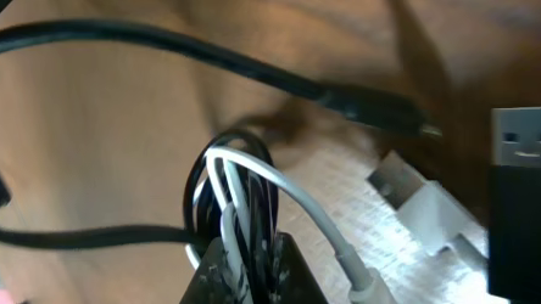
**Question:** distance camera point column 441, row 303
Tell me briefly.
**Answer:** Approximately 11.3 centimeters.

**Question:** Kindly provide the distance between point column 441, row 303 and point column 204, row 84. Tell me briefly.
**Answer:** Looks like 11.1 centimeters.

**Question:** Tell me if point column 447, row 13 is nearer to the camera than 5.9 centimeters.
**Answer:** no

**Question:** Which has the lower depth value, point column 162, row 150 or point column 204, row 84? Tell me briefly.
**Answer:** Point column 204, row 84.

